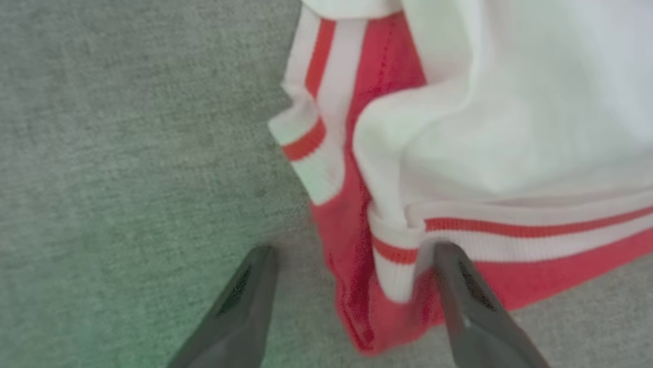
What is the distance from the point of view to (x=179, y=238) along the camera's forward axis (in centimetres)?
10.7

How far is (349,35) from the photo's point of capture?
0.309 ft

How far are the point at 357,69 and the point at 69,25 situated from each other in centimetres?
6.7

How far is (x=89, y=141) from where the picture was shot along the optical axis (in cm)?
10.2

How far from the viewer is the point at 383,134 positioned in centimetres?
9.1

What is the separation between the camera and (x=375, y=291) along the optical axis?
0.099m

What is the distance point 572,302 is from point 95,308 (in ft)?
0.418

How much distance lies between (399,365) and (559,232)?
0.055 m

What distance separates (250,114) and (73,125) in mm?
42

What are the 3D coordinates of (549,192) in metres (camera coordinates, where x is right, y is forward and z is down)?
(0.056, 0.098, 0.002)

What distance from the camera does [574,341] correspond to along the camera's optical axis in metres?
0.109

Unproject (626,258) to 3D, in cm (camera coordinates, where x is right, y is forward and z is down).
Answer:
(8.3, 10.5, 2.0)

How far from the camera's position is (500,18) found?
0.287 ft

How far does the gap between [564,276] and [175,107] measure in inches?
4.26

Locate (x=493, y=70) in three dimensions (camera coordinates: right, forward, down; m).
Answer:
(0.038, 0.090, -0.026)

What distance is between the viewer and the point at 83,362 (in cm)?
11.0

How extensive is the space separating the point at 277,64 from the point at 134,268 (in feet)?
0.205

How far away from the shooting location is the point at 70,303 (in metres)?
0.109
